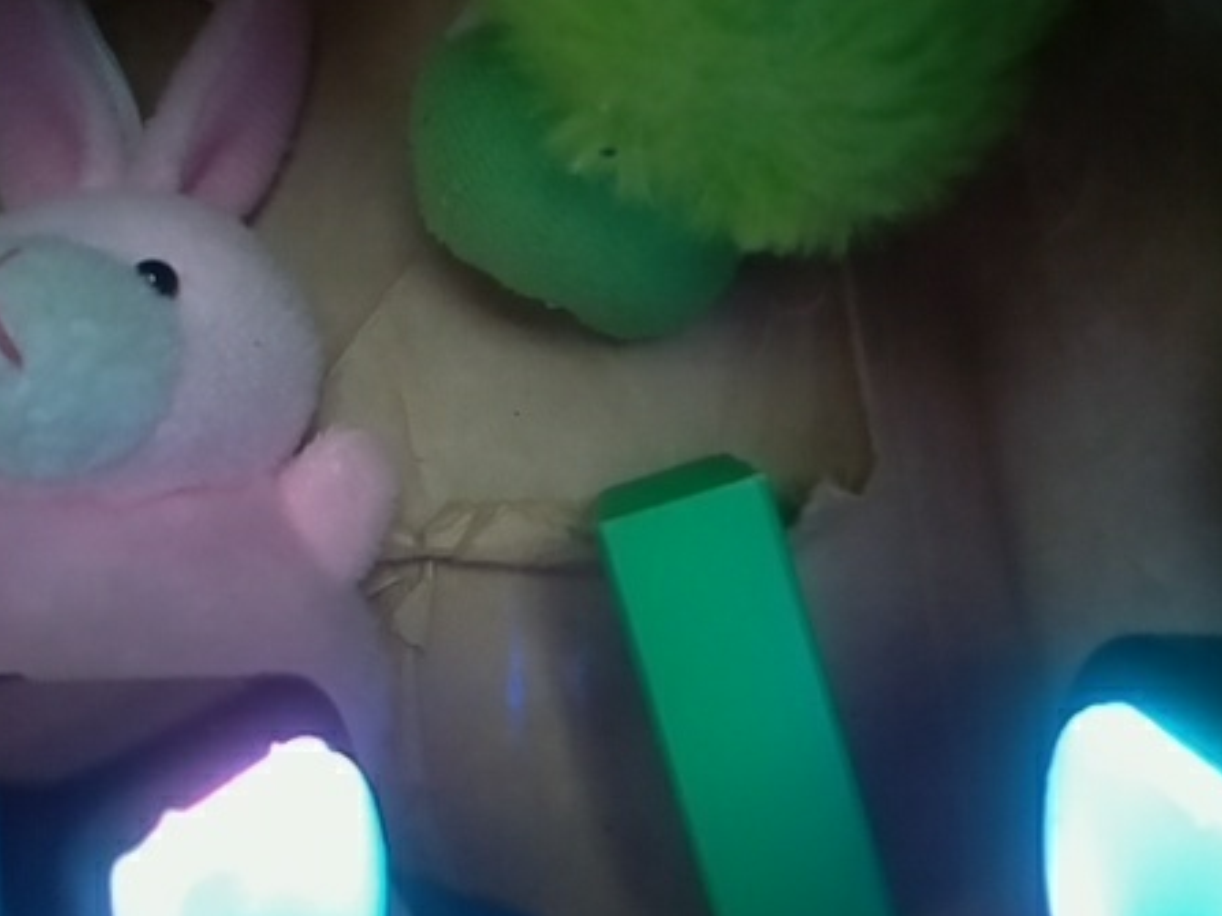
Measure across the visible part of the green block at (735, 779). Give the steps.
Real size ≈ 1.5 cm
Edge pixels: (678, 797), (843, 748)
Size in pixels = √((843 - 678)² + (797 - 748)²) = 172 px
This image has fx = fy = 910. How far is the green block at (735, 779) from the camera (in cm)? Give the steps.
Depth = focal length × real size / size in pixels = 910 × 1.5 / 172 = 7.9 cm
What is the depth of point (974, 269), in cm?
11.0
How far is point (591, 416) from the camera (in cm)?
11.4
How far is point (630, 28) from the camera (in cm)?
6.9
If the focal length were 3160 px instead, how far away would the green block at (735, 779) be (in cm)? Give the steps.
Depth = focal length × real size / size in pixels = 3160 × 1.5 / 172 = 27.6 cm
